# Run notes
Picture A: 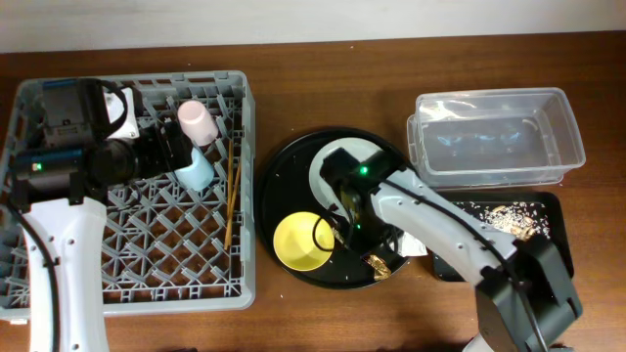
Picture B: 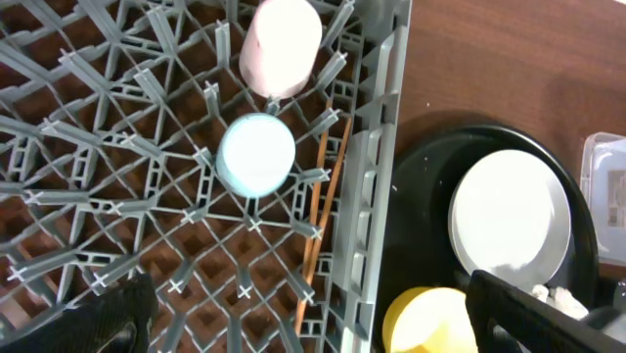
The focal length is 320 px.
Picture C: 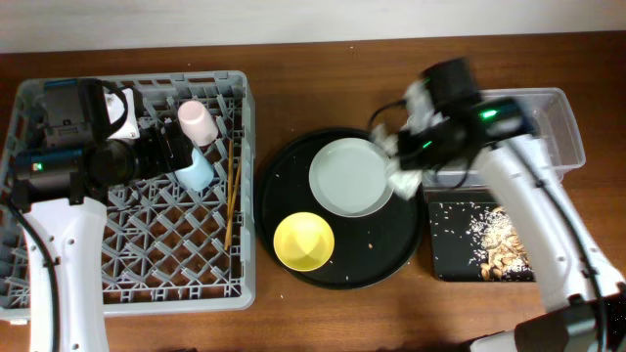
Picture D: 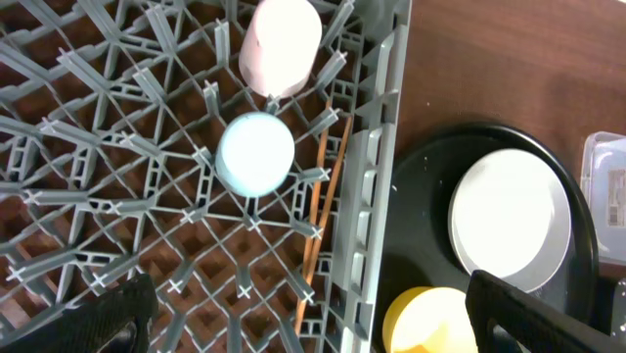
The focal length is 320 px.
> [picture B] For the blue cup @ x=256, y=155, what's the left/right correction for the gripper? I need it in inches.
1.7 inches to the left
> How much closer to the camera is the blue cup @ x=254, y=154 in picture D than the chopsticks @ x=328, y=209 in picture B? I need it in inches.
4.1 inches
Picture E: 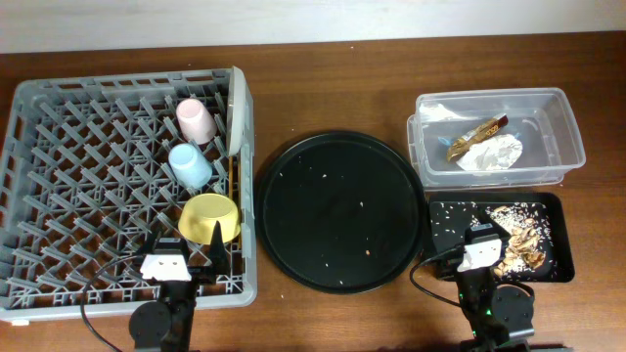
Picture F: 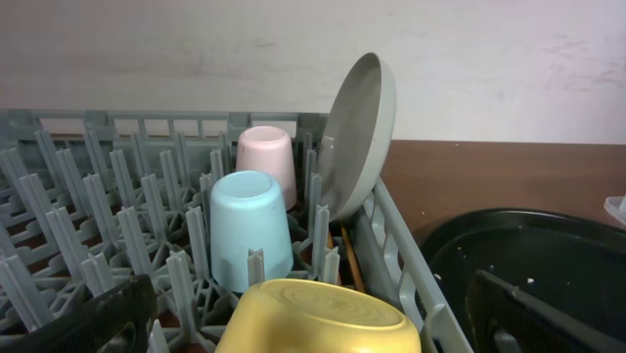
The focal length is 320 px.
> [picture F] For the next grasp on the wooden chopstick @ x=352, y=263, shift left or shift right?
Right
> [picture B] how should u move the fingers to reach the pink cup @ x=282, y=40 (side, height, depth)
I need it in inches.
1.0 inches to the left, 2.3 inches up, 8.2 inches forward
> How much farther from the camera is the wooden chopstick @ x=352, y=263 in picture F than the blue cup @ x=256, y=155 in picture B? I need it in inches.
2.6 inches
